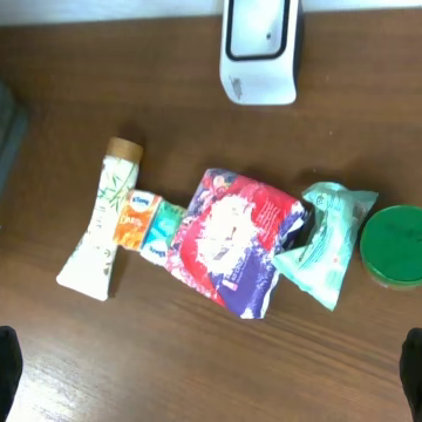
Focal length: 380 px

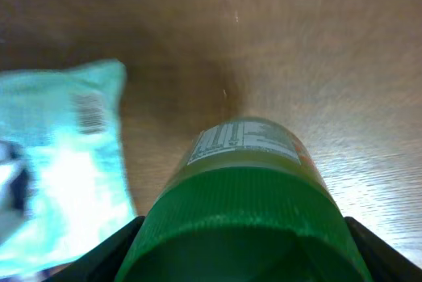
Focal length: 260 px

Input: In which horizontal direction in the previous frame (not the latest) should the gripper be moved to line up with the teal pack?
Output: Right
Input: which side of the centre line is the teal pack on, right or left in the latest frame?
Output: Left
